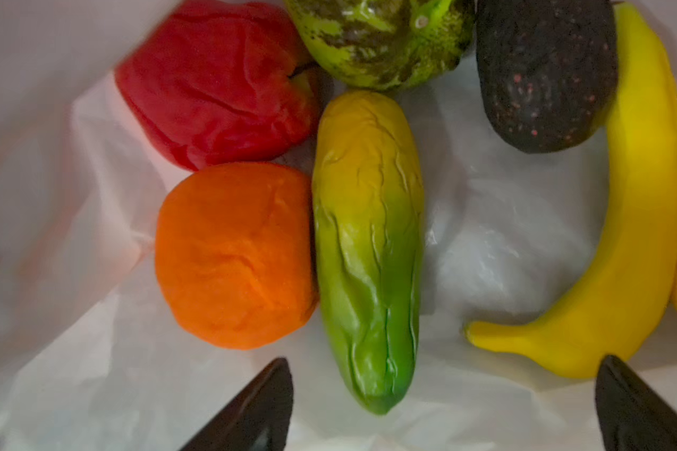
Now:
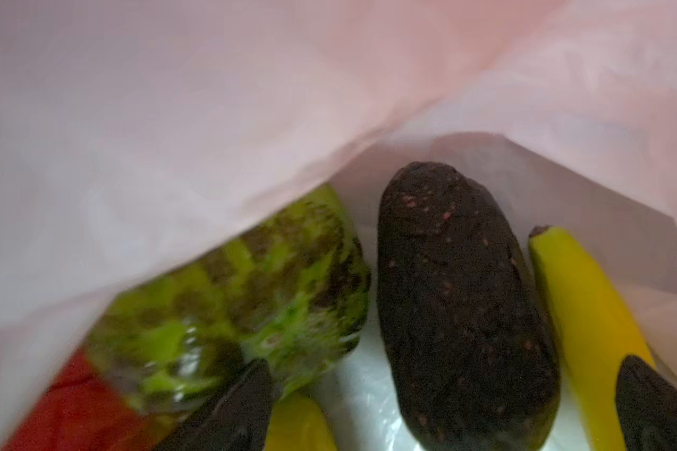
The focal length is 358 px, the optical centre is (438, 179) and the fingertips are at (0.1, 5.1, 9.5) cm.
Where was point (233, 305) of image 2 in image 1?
out of view
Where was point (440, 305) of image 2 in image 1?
[545, 2]
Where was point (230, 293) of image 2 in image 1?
out of view
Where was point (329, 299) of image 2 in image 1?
[462, 7]
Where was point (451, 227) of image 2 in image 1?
out of view
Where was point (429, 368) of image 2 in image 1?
[529, 44]
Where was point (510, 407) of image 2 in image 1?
[583, 81]
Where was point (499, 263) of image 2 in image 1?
out of view
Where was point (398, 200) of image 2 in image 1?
out of view
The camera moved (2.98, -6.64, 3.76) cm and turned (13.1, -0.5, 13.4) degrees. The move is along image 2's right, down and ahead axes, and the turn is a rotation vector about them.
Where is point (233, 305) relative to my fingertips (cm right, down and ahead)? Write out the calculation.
In image 1: out of view, so can't triangulate
Depth ~ 9.4 cm
Right of the camera ~ -5.4 cm
Down from the camera ~ 3.1 cm
From the fingertips = (right, down, depth) - fingertips = (-5.4, 3.1, 9.4) - (0.1, 5.1, 9.5) = (-5.5, -2.0, -0.1) cm
Is that point where the fingertips would close? no
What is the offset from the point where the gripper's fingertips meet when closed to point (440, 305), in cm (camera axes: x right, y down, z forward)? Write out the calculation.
In image 1: (545, 2)
Lens distortion: small, but non-square pixels can throw off triangulation
Depth ~ 9.8 cm
Right of the camera ~ 0.0 cm
Down from the camera ~ 3.2 cm
From the fingertips = (right, down, depth) - fingertips = (0.0, 3.2, 9.8) - (0.1, 5.1, 9.5) = (-0.1, -1.9, 0.3) cm
Is that point where the fingertips would close? maybe
